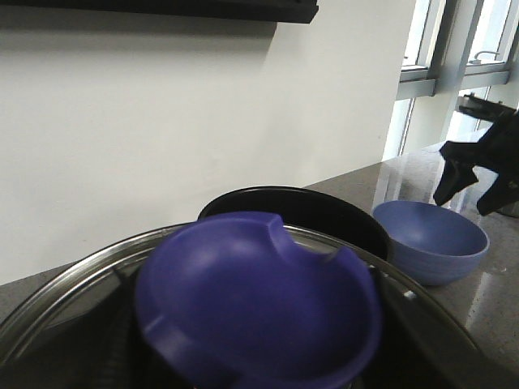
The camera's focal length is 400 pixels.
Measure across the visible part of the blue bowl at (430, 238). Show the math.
Real span ≈ 14.5 cm
Edges: (378, 205), (471, 270)
Apparent span = √((471 − 378)² + (270 − 205)²) = 113 px
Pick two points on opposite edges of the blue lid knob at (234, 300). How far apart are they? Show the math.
Real span ≈ 5.7 cm
Edges: (135, 300), (379, 300)
Apparent span = 379 − 135 = 244 px
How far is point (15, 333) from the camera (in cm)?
15.0
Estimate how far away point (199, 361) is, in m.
0.084
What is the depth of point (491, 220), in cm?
70.9
